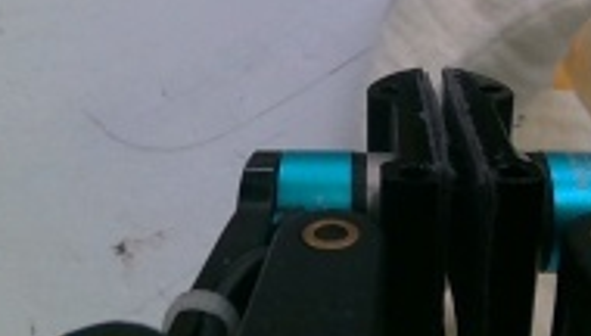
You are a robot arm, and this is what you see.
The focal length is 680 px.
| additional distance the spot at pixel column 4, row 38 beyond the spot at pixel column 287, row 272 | 17cm |
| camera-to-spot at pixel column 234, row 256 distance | 8cm |
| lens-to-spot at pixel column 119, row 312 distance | 17cm |
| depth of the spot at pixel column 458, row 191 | 9cm |
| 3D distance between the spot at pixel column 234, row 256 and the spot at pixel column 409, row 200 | 2cm |
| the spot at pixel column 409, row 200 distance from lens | 8cm |
